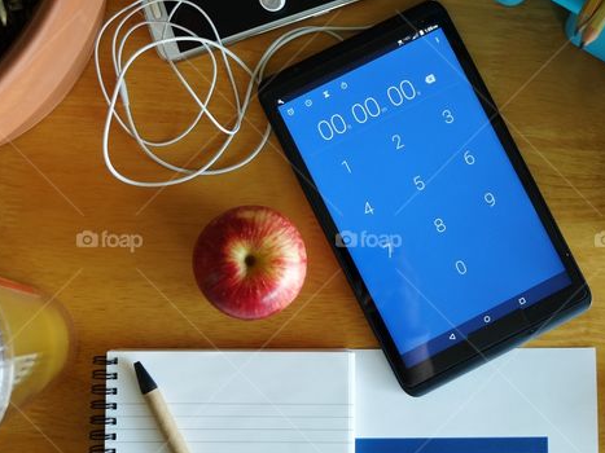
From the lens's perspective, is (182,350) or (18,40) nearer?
(18,40)

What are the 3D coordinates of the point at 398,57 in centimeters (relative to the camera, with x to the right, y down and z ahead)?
(8, -15, 74)

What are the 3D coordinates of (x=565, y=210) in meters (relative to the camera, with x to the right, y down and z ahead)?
(0.23, -0.01, 0.75)

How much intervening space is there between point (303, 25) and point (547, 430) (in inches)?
16.4

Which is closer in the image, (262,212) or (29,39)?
(29,39)

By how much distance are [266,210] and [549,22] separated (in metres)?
0.31

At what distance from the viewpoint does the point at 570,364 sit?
29.3 inches

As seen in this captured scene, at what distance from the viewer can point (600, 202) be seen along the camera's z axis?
2.47 feet

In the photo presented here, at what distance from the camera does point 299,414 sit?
0.74m

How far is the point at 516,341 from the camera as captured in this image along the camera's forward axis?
0.73m

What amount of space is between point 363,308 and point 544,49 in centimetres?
28

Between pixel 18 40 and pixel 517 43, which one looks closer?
pixel 18 40

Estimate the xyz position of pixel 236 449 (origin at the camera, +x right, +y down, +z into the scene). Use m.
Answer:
(-0.06, 0.19, 0.74)

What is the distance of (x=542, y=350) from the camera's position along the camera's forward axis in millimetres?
748

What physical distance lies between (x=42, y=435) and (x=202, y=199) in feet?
0.80

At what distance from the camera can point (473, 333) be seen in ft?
2.39

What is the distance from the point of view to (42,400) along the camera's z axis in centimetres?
75

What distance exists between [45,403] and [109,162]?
0.70 feet

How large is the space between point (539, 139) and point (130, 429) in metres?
0.44

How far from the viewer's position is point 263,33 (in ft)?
2.48

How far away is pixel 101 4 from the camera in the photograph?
690 mm
